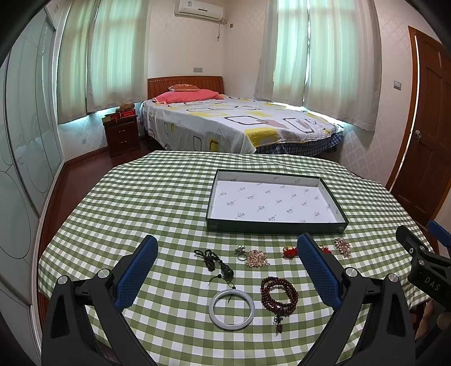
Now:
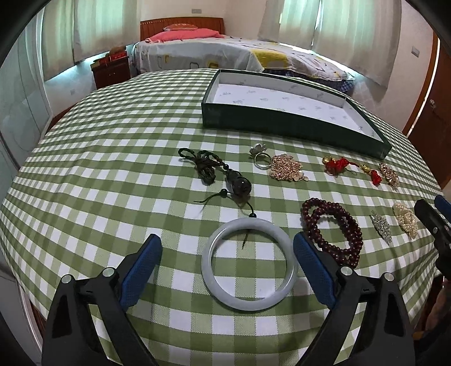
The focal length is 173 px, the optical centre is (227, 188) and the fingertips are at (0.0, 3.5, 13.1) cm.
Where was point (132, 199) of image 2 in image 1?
[170, 277]
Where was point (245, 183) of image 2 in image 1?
[230, 272]
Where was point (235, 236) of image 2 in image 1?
[225, 297]
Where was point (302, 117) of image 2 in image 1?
[272, 223]
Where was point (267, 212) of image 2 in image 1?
[242, 285]
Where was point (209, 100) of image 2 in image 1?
[211, 207]
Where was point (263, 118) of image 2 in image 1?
[245, 226]
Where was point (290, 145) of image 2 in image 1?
[262, 240]
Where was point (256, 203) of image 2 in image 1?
[236, 281]
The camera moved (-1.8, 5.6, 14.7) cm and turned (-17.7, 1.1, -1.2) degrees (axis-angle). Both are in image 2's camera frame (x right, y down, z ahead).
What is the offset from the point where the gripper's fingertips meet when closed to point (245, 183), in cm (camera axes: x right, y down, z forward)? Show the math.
Same point in image 1: (230, 272)
Lens distortion: too large to triangulate
Depth ≈ 14.6 cm
Right of the camera = (x - centre x) × depth / focal length = (245 - 227) × 14.6 / 173 = 1.5 cm
Down from the camera = (y - centre y) × depth / focal length = (183 - 188) × 14.6 / 173 = -0.4 cm
From the fingertips = (right, down, depth) - fingertips = (1.5, -0.4, 14.6) - (0.0, 3.5, 13.1) = (1.5, -3.9, 1.5) cm
Would closing now pinch that exact spot? no
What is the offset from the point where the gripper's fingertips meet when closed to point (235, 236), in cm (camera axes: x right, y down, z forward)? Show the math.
Same point in image 1: (225, 297)
Lens distortion: too large to triangulate
Depth ≈ 12.9 cm
Right of the camera = (x - centre x) × depth / focal length = (235 - 227) × 12.9 / 173 = 0.6 cm
Down from the camera = (y - centre y) × depth / focal length = (236 - 188) × 12.9 / 173 = 3.6 cm
From the fingertips = (right, down, depth) - fingertips = (0.6, 3.6, 12.9) - (0.0, 3.5, 13.1) = (0.6, 0.1, -0.2) cm
Would closing now pinch that exact spot? yes
